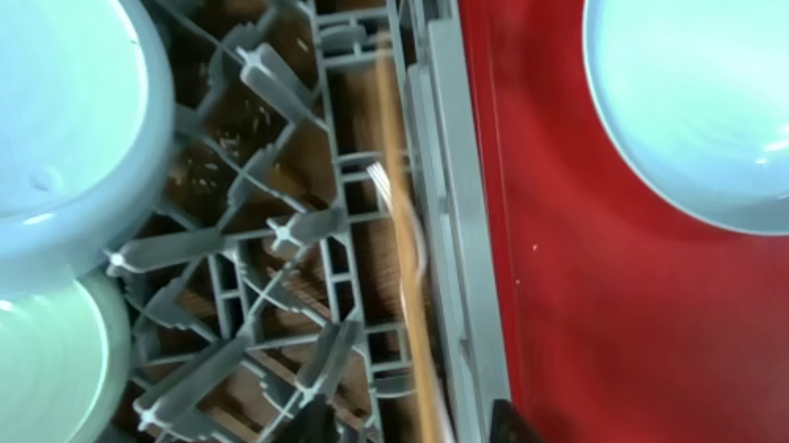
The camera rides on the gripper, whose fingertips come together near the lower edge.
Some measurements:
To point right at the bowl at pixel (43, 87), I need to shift 9.4 centimeters left and 5.2 centimeters up.
